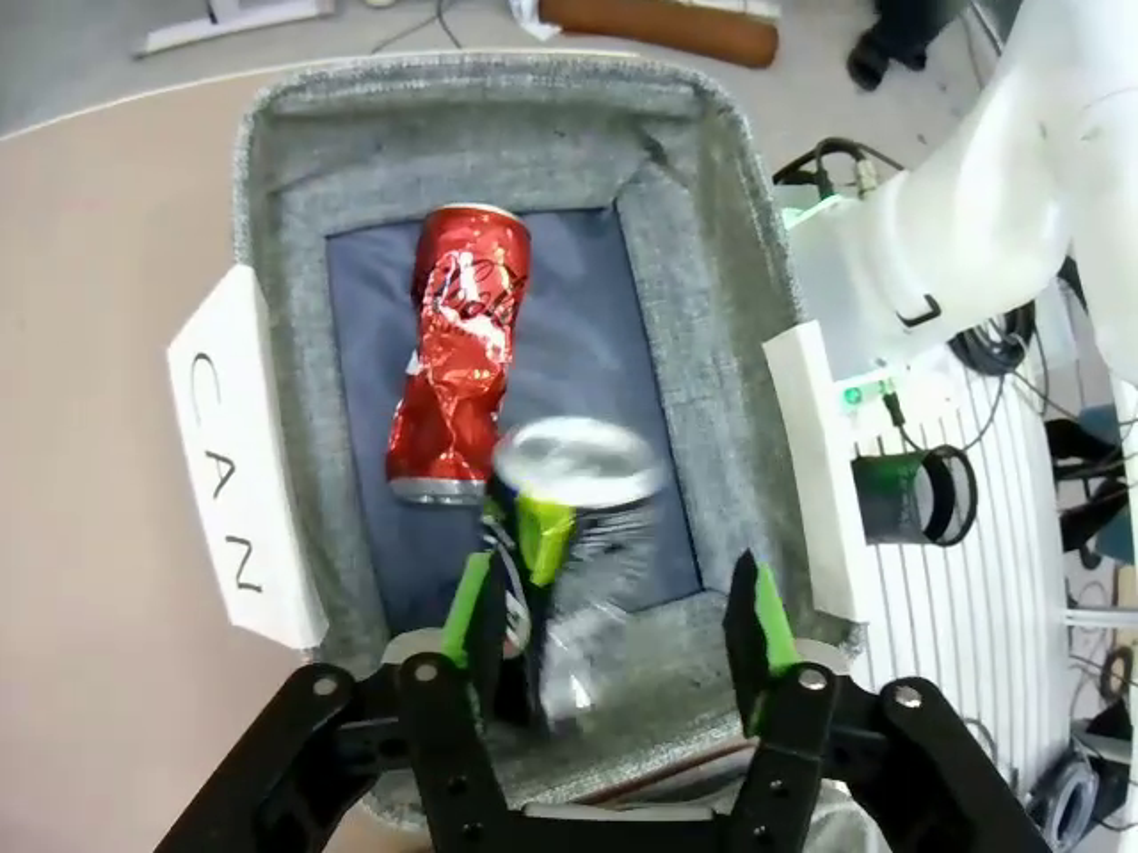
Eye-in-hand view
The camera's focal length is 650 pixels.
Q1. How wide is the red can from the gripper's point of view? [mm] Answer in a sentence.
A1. The estimated width of the red can is 41 mm.

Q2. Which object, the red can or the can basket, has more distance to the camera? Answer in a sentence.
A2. Of the pair the red can and the can basket, the one farther out is the can basket.

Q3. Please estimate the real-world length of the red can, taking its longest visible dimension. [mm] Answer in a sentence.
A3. The longest measurement of the red can is around 129 mm.

